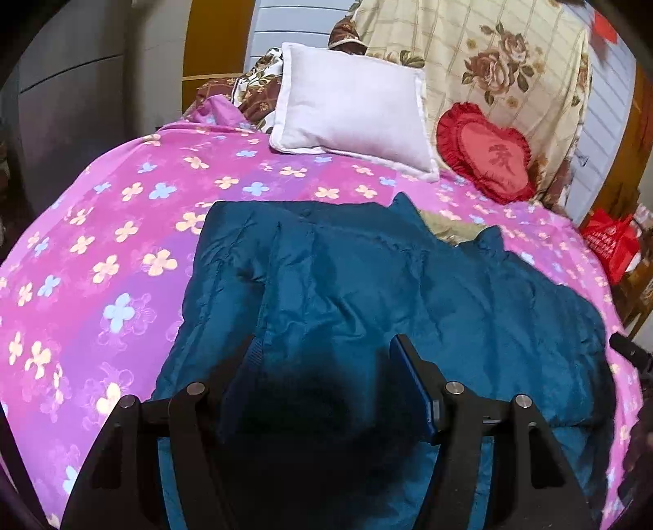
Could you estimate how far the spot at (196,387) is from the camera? Close to 70 mm.
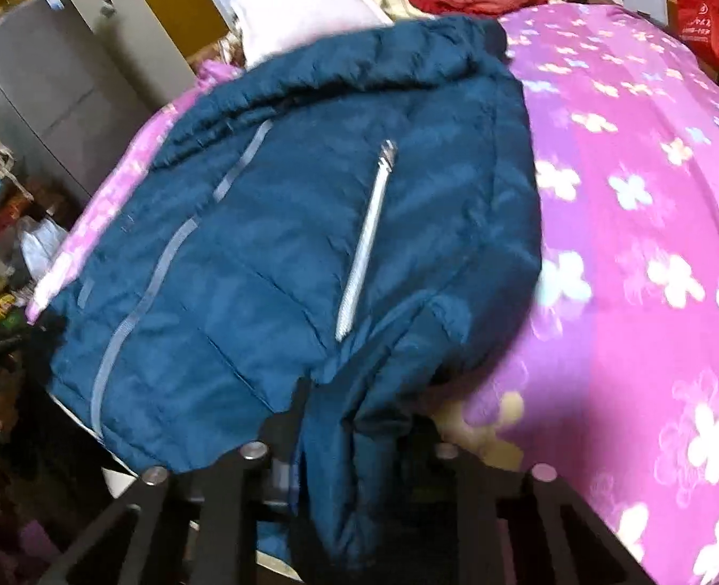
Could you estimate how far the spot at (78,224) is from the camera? Close to 579 mm.
